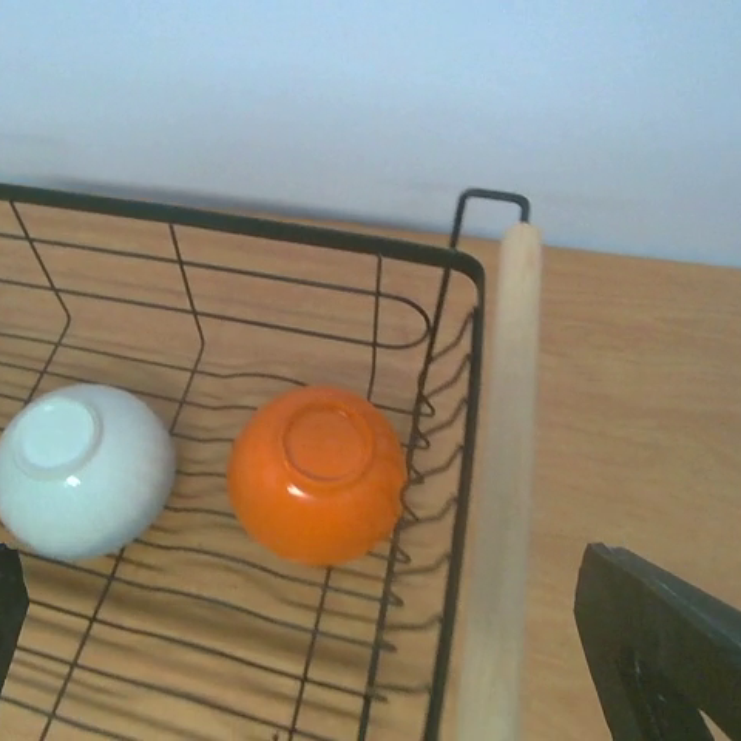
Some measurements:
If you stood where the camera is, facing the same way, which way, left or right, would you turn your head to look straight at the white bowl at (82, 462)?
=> Left.
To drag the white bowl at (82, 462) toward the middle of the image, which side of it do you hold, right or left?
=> Right.
